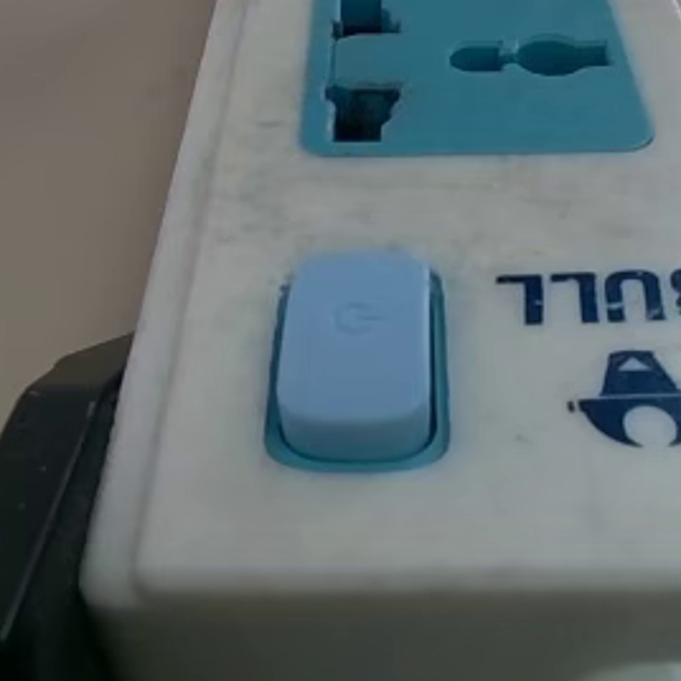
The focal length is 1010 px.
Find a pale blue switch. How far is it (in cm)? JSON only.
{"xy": [357, 316], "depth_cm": 7.4}
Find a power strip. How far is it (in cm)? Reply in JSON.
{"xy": [509, 471], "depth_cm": 6.8}
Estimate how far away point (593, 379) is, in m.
0.073
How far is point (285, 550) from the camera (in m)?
0.064
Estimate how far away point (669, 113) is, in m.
0.097
